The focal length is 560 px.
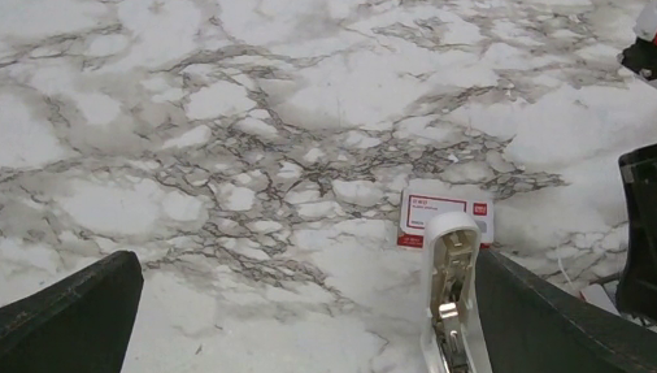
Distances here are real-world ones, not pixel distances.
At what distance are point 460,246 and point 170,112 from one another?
283 millimetres

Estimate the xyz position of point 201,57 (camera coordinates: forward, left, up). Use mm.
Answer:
(506, 113, 115)

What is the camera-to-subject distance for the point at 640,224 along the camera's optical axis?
1.003 ft

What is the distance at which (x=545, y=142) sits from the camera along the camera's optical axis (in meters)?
0.460

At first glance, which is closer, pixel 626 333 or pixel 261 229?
pixel 626 333

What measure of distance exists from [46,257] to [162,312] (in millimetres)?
100

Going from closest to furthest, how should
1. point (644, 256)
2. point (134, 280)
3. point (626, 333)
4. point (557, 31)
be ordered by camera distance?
point (626, 333) → point (134, 280) → point (644, 256) → point (557, 31)

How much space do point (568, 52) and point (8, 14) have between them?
524 millimetres

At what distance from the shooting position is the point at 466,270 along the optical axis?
316 millimetres

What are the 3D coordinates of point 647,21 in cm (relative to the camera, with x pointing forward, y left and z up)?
(27.5, -15.8, 8.1)

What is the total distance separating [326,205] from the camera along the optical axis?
43.1 centimetres

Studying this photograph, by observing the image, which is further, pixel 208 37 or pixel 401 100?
pixel 208 37

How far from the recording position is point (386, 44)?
513 millimetres

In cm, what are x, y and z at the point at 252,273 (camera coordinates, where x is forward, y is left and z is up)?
(40.4, 5.4, -6.3)

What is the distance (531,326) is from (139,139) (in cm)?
40.9

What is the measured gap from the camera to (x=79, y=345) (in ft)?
0.367

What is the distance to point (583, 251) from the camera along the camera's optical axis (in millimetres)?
412

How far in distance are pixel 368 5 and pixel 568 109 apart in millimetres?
207

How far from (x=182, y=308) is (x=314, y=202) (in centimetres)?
12.4

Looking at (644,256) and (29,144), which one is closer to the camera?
(644,256)

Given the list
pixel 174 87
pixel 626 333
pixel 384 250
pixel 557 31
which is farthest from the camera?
pixel 557 31

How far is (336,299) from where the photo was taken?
0.394 metres

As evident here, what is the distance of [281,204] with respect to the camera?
43.1 centimetres
